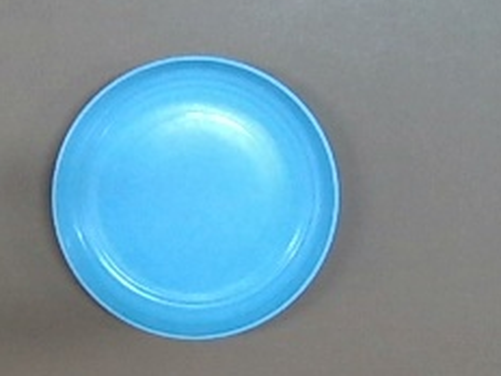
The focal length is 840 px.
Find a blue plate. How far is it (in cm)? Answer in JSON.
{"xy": [195, 173], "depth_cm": 58.9}
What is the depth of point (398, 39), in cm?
56.6
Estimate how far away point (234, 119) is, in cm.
57.8
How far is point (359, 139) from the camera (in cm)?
58.5
